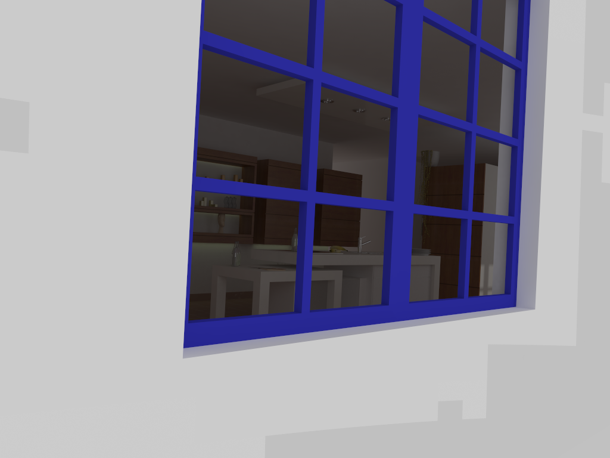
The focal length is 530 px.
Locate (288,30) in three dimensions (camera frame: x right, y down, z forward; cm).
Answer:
(-13, -149, 397)

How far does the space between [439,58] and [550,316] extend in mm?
2720

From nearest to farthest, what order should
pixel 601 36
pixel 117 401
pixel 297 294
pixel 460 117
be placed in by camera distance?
pixel 117 401 < pixel 297 294 < pixel 601 36 < pixel 460 117

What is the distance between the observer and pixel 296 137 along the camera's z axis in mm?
8251

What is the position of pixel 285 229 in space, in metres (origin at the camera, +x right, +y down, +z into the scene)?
(-0.29, 0.01, 7.65)

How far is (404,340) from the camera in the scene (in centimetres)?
164

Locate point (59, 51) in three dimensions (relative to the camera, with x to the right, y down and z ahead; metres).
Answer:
(-0.43, -0.31, 0.93)

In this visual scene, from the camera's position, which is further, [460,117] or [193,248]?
[193,248]

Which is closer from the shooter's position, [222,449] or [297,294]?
[222,449]

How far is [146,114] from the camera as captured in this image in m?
1.04

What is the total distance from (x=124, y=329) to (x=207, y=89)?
5.08m

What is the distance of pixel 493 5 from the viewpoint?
3.37 metres

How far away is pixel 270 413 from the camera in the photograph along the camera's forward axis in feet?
4.20

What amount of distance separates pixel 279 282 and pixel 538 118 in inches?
123

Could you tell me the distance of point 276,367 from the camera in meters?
1.29

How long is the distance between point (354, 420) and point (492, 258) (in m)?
5.96

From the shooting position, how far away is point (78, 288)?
37.9 inches

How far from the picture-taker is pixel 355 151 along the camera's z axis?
9.46 meters

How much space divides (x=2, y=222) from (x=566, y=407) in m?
2.57

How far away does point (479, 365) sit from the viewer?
1.96m

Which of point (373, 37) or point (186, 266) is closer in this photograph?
point (186, 266)

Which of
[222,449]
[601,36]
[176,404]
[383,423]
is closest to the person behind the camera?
[176,404]

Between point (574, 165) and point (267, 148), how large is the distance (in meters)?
5.72
